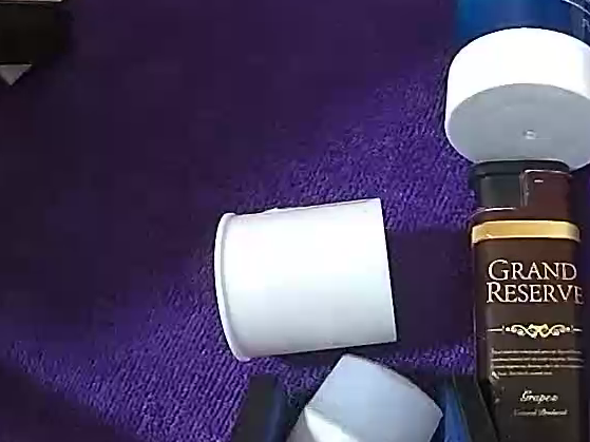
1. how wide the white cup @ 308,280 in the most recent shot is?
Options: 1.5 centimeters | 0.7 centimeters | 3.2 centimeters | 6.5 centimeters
3.2 centimeters
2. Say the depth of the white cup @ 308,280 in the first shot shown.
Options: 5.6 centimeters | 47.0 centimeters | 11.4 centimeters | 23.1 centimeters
11.4 centimeters
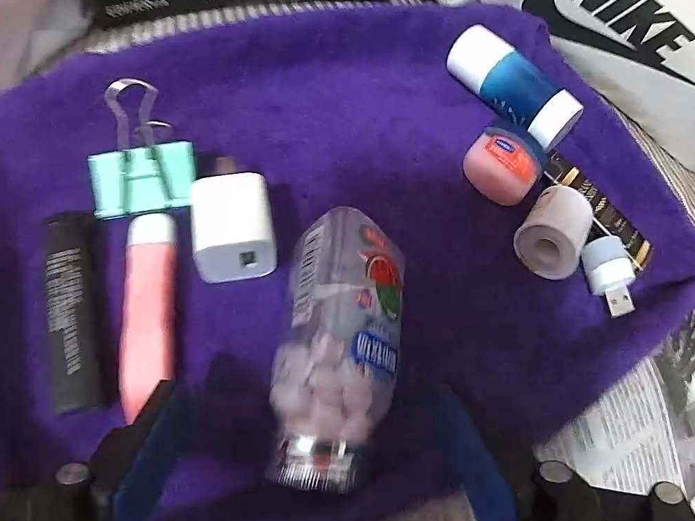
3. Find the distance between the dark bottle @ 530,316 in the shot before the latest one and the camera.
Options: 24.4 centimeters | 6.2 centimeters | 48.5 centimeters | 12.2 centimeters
12.2 centimeters
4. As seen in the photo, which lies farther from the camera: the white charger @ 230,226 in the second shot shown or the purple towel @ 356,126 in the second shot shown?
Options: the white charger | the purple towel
the purple towel
